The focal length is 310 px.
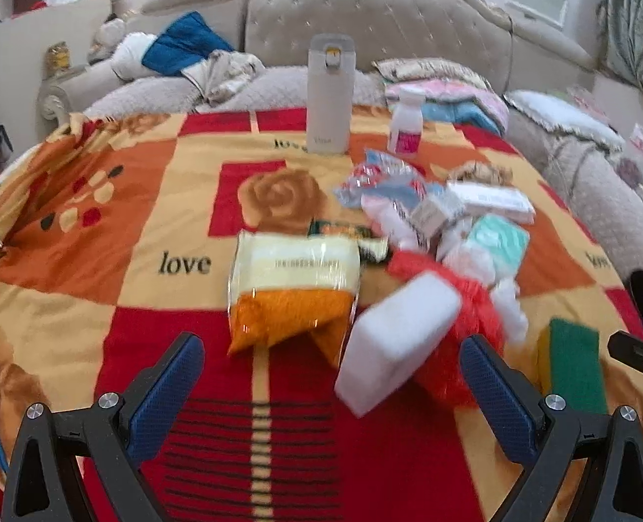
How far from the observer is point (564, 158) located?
36.99 inches

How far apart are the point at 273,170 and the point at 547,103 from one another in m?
1.627

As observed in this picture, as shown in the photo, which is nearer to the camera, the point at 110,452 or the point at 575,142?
the point at 110,452

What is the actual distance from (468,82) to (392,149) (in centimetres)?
89.4

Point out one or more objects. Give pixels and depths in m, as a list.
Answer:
- white foam block (397, 338): 0.128 m
- red plastic bag (473, 321): 0.173 m
- yellow-orange packet (294, 294): 0.200 m

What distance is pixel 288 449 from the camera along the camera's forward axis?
6.55 inches

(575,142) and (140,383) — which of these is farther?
(575,142)

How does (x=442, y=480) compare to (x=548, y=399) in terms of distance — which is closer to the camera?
(x=548, y=399)

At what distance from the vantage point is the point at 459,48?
47.13 inches

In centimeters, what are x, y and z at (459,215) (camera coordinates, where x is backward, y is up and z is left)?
(-27.0, 4.4, -13.2)

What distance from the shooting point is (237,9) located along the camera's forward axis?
3.977ft

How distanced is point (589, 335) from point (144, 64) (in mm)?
1977

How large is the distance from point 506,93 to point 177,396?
6.606 ft

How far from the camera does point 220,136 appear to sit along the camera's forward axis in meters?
0.454

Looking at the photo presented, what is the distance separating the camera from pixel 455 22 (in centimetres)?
111.0

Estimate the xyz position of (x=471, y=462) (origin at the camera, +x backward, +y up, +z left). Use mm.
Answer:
(-155, -137, -99)

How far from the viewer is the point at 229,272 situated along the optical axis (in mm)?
268

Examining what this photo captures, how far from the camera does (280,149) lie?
42.2 cm
